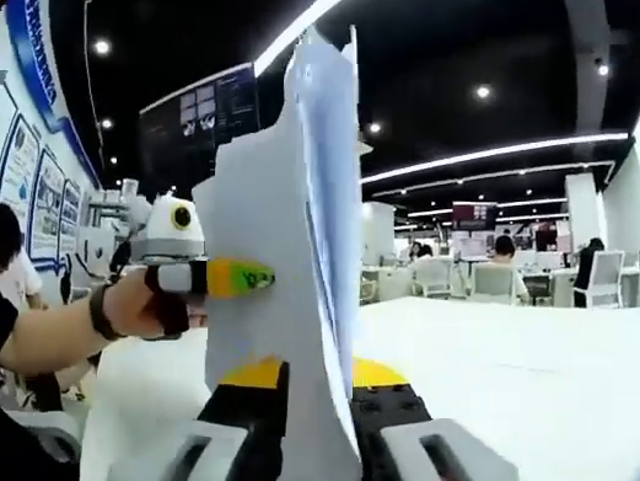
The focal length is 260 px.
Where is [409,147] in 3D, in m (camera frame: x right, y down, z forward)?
(1.450, -1.509, 3.816)

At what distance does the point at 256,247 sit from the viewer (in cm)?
20.3

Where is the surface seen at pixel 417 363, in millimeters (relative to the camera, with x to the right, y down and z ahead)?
(176, 220, 405)

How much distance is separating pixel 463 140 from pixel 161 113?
13.025ft

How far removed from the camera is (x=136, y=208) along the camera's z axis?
0.747 feet

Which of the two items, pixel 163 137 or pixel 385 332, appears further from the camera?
pixel 163 137

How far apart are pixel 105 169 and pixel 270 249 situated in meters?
6.116

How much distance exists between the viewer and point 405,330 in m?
0.621

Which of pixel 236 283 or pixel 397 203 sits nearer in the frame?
pixel 236 283

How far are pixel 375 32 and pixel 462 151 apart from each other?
2.657 meters

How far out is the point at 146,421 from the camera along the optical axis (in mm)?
187

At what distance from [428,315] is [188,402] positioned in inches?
29.07

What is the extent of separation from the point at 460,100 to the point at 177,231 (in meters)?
3.434

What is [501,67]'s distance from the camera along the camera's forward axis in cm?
175.9

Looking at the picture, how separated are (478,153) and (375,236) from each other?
2795 mm

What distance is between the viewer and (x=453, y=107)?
268.9cm

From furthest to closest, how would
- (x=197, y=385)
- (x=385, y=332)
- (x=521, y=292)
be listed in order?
(x=521, y=292) > (x=385, y=332) > (x=197, y=385)

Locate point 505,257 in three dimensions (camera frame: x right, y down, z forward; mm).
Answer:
(1709, 150, 1935)

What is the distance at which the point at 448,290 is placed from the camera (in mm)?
3239

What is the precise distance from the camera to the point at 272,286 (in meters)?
0.192

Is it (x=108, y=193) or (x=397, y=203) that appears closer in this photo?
(x=108, y=193)

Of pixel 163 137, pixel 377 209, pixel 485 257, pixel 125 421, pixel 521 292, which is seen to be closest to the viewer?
pixel 125 421

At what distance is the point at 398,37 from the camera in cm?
180.4
